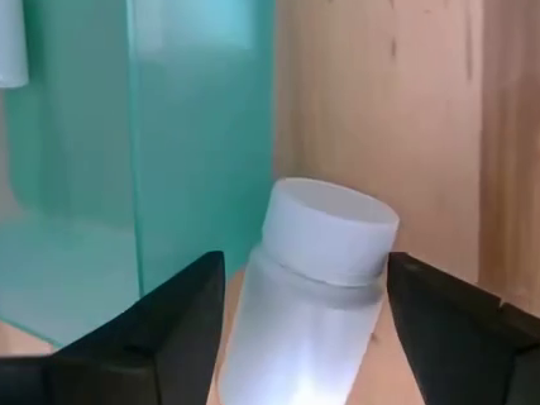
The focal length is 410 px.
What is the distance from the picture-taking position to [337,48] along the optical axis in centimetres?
12.7

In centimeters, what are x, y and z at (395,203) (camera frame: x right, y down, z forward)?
(3.8, 0.0, 12.4)

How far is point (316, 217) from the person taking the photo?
99 mm

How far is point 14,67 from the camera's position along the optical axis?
0.507 ft

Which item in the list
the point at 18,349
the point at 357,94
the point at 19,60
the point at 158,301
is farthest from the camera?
the point at 18,349

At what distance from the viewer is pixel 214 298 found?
0.300 ft

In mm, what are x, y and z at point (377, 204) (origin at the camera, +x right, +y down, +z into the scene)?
(31, 1, 117)

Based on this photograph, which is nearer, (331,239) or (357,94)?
(331,239)

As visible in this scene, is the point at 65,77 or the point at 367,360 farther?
the point at 65,77

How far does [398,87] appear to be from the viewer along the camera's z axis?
0.119m

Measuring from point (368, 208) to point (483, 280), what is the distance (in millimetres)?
39

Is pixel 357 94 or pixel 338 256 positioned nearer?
pixel 338 256

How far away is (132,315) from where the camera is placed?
71mm

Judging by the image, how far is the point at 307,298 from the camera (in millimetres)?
101

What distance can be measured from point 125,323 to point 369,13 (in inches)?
4.18

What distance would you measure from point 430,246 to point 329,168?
0.039 m

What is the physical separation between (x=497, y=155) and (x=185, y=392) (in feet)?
0.314

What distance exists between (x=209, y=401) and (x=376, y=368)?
0.077 metres

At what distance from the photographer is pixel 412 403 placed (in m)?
0.130

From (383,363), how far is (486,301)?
0.218 ft

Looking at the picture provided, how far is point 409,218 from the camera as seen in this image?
0.123 meters

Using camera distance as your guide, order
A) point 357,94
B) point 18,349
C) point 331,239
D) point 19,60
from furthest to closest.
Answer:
point 18,349
point 19,60
point 357,94
point 331,239

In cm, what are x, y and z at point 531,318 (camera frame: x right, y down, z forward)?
(4.4, 2.0, 6.9)
